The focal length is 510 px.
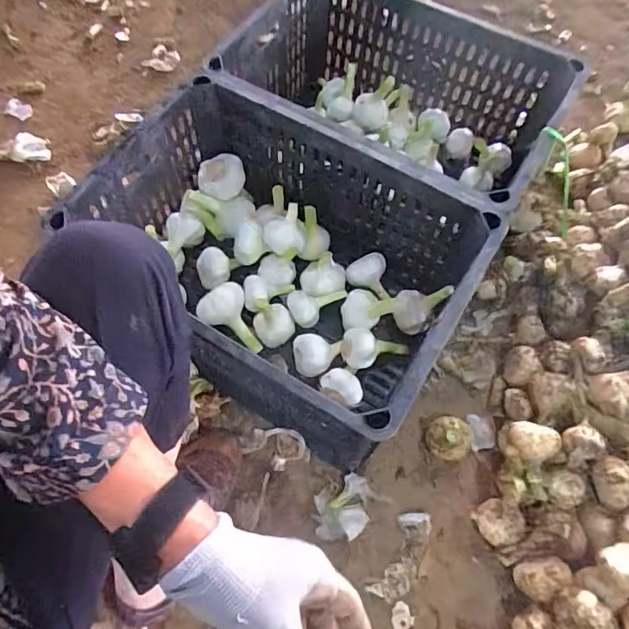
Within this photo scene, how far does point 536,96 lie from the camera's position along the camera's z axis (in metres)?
0.765

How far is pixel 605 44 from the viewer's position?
1055 mm

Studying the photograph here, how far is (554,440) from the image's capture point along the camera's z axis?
1.960 ft

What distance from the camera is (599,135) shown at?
2.848 ft

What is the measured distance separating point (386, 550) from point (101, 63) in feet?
2.944

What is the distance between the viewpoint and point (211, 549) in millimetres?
294

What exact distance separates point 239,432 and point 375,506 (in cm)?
19.7

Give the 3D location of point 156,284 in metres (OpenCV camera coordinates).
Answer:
(-0.118, -0.022, 0.370)

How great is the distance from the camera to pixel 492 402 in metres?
0.700

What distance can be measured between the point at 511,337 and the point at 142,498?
58.1 centimetres

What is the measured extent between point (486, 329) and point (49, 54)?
2.906 feet

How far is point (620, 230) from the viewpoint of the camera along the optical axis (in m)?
0.716

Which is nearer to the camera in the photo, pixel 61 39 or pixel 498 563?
pixel 498 563

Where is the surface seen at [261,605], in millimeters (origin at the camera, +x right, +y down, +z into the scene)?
(-31, 168, 293)

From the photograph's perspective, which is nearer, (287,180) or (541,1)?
(287,180)

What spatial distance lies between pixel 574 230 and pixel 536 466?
355mm

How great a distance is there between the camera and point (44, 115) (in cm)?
82.7

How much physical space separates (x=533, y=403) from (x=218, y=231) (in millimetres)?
483

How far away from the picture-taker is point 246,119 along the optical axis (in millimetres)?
647

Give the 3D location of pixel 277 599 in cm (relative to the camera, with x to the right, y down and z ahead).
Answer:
(-2.3, 16.9, 30.2)

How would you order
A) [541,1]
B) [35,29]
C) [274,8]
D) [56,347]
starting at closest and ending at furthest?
[56,347], [274,8], [35,29], [541,1]

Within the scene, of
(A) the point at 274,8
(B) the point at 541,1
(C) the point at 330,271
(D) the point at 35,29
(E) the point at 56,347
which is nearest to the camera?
(E) the point at 56,347

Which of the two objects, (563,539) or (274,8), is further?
(274,8)
